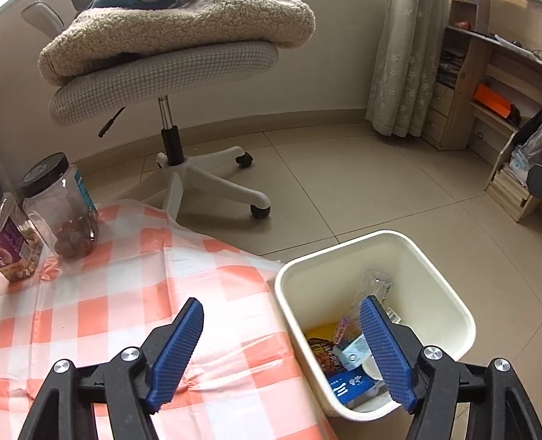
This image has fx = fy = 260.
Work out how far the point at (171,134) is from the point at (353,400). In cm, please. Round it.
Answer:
Approx. 76cm.
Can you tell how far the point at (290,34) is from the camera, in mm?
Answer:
Approx. 436mm.
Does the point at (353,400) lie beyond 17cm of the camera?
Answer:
Yep.
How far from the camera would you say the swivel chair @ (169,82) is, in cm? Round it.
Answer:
Approx. 37cm.
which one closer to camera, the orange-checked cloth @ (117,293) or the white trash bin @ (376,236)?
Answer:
The orange-checked cloth.
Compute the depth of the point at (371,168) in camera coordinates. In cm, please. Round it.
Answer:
Approx. 102cm.
